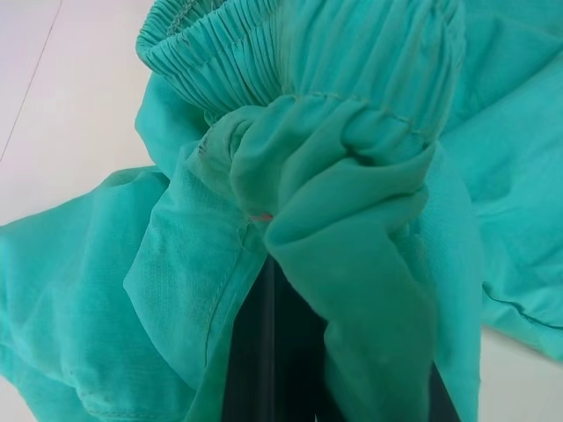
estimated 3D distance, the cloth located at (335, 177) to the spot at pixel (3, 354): 155 millimetres.
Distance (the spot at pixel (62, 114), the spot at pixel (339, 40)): 256 millimetres.
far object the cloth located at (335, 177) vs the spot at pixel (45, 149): The spot at pixel (45, 149).
